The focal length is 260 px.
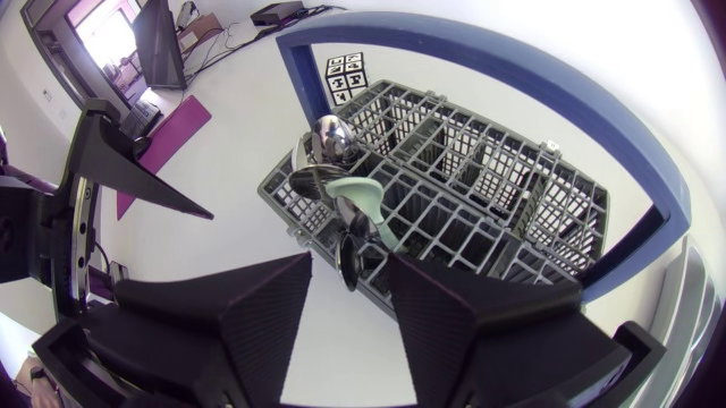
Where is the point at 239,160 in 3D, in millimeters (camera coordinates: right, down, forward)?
(-184, -50, 392)

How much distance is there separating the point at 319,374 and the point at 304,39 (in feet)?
0.882

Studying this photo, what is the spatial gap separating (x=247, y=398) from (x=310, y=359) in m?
0.202

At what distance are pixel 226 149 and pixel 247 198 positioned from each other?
0.465ft

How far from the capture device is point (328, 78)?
1.173 feet

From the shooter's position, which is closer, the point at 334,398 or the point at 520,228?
the point at 520,228

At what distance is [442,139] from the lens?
180mm

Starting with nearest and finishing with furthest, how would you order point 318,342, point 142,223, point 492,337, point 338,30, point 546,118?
1. point 492,337
2. point 338,30
3. point 318,342
4. point 546,118
5. point 142,223

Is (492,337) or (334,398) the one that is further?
(334,398)

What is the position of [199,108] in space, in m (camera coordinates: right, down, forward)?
(-0.394, -0.213, 0.553)

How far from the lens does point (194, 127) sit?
0.502 m

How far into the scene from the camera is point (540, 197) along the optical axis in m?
0.129

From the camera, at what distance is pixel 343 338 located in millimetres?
219

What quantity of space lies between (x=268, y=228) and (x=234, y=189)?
102mm

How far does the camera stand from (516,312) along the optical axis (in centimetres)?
3.8

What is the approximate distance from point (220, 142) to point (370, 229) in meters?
0.415

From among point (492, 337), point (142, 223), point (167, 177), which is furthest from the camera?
point (167, 177)

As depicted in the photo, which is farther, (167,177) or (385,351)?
(167,177)

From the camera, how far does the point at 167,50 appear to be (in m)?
0.585

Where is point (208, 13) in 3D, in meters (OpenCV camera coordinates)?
(-1.167, -1.440, 1.468)

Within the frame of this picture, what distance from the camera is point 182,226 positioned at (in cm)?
34.9

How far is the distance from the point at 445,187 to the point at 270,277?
0.384 feet

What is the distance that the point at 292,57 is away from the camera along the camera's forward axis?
0.136 m
